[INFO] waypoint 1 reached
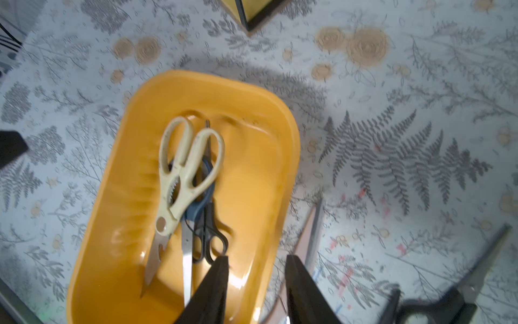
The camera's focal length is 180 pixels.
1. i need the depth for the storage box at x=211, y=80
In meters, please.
0.157 m
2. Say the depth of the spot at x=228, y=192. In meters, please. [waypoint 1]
0.207 m
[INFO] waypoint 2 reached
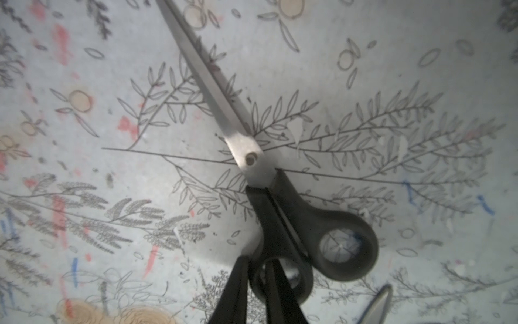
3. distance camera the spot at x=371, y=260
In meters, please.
0.088 m
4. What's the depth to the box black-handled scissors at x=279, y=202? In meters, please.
0.080 m
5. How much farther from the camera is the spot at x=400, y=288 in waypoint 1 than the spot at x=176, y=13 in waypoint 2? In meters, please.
0.111 m
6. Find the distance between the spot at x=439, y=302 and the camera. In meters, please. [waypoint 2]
0.102 m
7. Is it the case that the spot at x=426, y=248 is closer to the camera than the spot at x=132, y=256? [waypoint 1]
yes
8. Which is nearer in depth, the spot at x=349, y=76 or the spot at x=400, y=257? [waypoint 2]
the spot at x=349, y=76
